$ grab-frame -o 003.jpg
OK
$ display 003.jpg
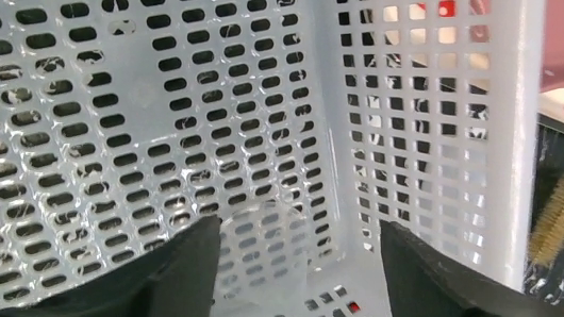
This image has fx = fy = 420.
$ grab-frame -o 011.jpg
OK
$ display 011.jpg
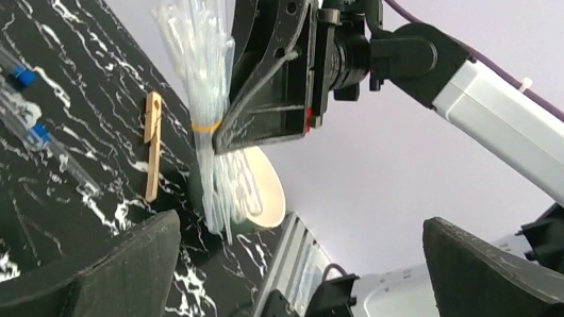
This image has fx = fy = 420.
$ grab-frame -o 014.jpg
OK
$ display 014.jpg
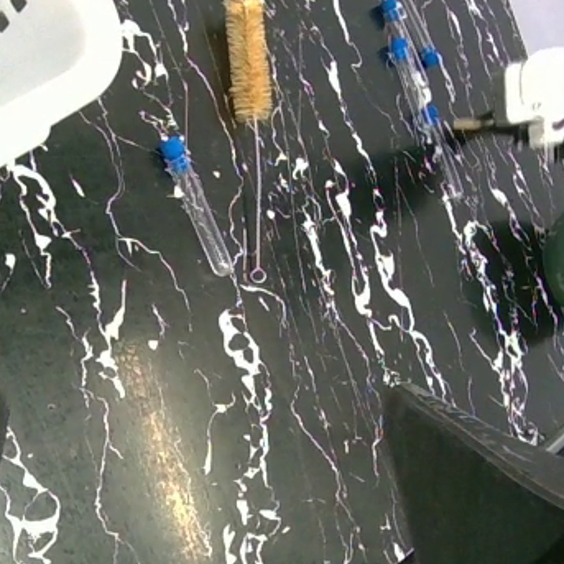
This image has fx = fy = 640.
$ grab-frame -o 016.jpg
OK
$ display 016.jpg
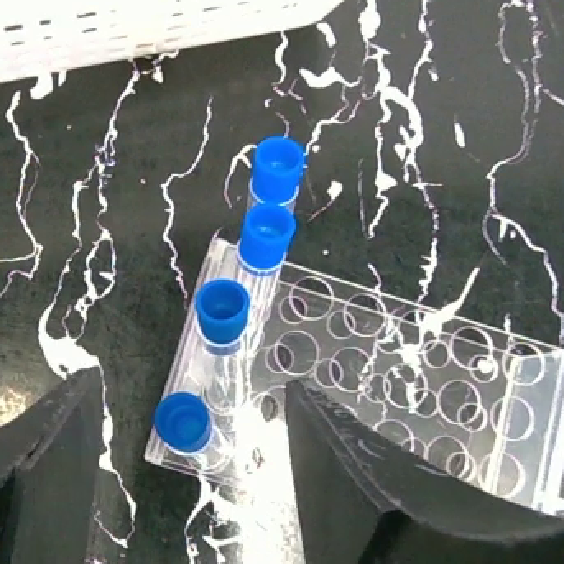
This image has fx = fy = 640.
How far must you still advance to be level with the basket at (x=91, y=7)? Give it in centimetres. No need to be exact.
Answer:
7
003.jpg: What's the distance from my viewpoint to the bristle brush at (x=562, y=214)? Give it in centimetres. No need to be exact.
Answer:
36
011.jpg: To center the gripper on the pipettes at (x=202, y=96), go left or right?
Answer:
left
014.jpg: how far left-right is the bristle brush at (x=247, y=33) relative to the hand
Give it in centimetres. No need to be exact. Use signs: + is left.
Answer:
-3
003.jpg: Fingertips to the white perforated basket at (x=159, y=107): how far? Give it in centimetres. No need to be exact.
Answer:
10
